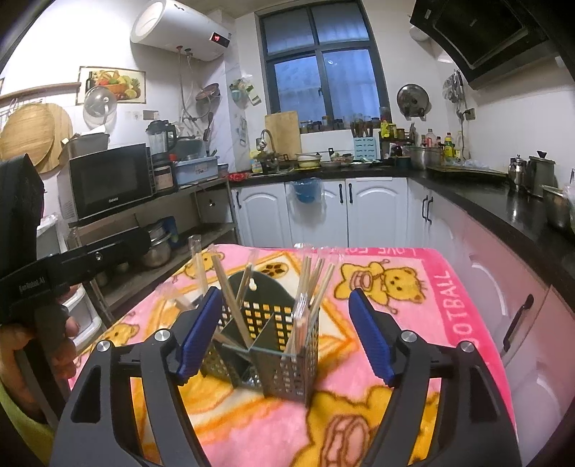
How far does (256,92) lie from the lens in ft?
5.907

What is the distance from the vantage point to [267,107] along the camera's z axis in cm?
184.9

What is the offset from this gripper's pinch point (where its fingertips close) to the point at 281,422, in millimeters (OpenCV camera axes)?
(-6, 200, 76)

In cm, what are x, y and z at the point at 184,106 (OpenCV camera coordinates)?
(-85.1, -109.0, 148.0)

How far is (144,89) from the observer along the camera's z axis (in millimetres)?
1091

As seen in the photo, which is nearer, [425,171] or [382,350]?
[382,350]

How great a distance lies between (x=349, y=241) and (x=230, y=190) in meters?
0.944

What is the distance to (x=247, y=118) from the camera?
1.920 meters

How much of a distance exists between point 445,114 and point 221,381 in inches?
85.77

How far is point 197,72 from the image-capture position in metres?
1.499

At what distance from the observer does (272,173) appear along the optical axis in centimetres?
160.4

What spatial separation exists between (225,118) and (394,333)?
6.657 ft

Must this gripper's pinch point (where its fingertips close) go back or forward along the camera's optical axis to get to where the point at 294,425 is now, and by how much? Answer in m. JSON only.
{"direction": "forward", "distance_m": 0.070}

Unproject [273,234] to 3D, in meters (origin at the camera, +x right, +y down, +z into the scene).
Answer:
(-0.091, -0.015, 1.663)

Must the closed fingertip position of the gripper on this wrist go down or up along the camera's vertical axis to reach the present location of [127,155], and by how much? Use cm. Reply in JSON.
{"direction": "up", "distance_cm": 39.5}

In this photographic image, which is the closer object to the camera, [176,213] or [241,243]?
[176,213]

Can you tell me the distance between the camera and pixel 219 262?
0.268m

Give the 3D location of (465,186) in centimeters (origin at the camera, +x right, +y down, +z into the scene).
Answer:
(62.6, -17.1, 56.4)

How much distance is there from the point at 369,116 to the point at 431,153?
2.659 feet

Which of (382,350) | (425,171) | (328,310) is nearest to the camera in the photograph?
(382,350)

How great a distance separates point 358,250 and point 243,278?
0.456 m

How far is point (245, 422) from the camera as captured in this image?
0.206 m

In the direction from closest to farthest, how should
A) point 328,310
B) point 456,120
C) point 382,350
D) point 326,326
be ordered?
point 382,350, point 326,326, point 328,310, point 456,120

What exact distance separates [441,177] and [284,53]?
6.444 ft

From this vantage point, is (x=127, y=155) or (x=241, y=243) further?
(x=241, y=243)

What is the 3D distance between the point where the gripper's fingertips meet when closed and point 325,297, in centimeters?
34.6

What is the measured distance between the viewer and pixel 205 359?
26.5 centimetres
